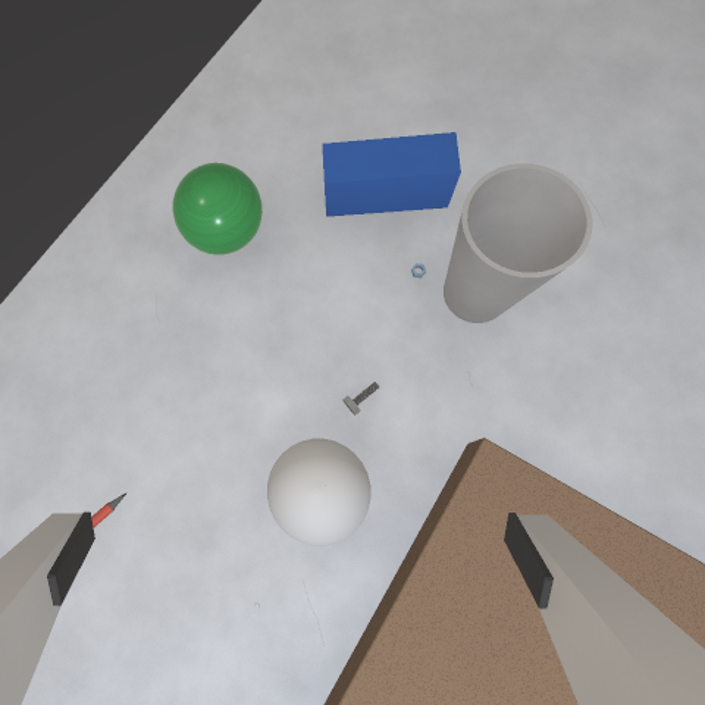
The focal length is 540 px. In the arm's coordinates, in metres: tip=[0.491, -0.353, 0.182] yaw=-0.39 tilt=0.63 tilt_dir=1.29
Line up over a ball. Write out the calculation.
Ball: pixel (319, 492)
Going straight down, the gripper lands at: (325, 502)
Error right in the image ~ -0.003 m
Error up in the image ~ 0.005 m
Image right, in the arm's axes = (cos(yaw), sin(yaw)) = (cos(-0.39), sin(-0.39)) = (0.925, -0.380)
Image up, in the arm's axes = (-sin(yaw), cos(yaw)) = (0.380, 0.925)
Move = error right * image right + error up * image up = -0.003 * (0.925, -0.380) + 0.005 * (0.380, 0.925) = (-0.001, 0.006) m
New position = tip + move = (0.491, -0.353) + (-0.001, 0.006) = (0.490, -0.347) m
Distance to move = sqrt((-0.001)**2 + 0.006**2) = 0.006 m
Lined up to begin with (within 0.02 m)? 0.006 < 0.02, so yes
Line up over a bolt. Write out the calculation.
Bolt: pixel (360, 398)
Going straight down, the gripper lands at: (325, 502)
Error right in the image ~ 0.024 m
Error up in the image ~ 0.069 m
Image right, in the arm's axes = (cos(yaw), sin(yaw)) = (cos(-0.39), sin(-0.39)) = (0.925, -0.380)
Image up, in the arm's axes = (-sin(yaw), cos(yaw)) = (0.380, 0.925)
Move = error right * image right + error up * image up = 0.024 * (0.925, -0.380) + 0.069 * (0.380, 0.925) = (0.048, 0.055) m
New position = tip + move = (0.491, -0.353) + (0.048, 0.055) = (0.539, -0.298) m
Distance to move = sqrt(0.048**2 + 0.055**2) = 0.073 m
Lined up to begin with (within 0.02 m)? 0.073 >= 0.02, so no
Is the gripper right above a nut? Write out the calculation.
Nut: pixel (419, 266)
Going straight down, the gripper lands at: (325, 502)
Error right in the image ~ 0.072 m
Error up in the image ~ 0.171 m
Image right, in the arm's axes = (cos(yaw), sin(yaw)) = (cos(-0.39), sin(-0.39)) = (0.925, -0.380)
Image up, in the arm's axes = (-sin(yaw), cos(yaw)) = (0.380, 0.925)
Move = error right * image right + error up * image up = 0.072 * (0.925, -0.380) + 0.171 * (0.380, 0.925) = (0.132, 0.131) m
New position = tip + move = (0.491, -0.353) + (0.132, 0.131) = (0.623, -0.222) m
Distance to move = sqrt(0.132**2 + 0.131**2) = 0.186 m
Lined up (within 0.02 m)? 0.186 >= 0.02, so no
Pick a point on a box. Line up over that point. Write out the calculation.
Box: pixel (485, 610)
Going straight down, the gripper lands at: (325, 502)
Error right in the image ~ 0.091 m
Error up in the image ~ -0.060 m
Image right, in the arm's axes = (cos(yaw), sin(yaw)) = (cos(-0.39), sin(-0.39)) = (0.925, -0.380)
Image up, in the arm's axes = (-sin(yaw), cos(yaw)) = (0.380, 0.925)
Move = error right * image right + error up * image up = 0.091 * (0.925, -0.380) + (-0.060) * (0.380, 0.925) = (0.061, -0.090) m
New position = tip + move = (0.491, -0.353) + (0.061, -0.090) = (0.552, -0.443) m
Distance to move = sqrt(0.061**2 + (-0.090)**2) = 0.109 m
Lined up to begin with (within 0.02 m)? 0.109 >= 0.02, so no
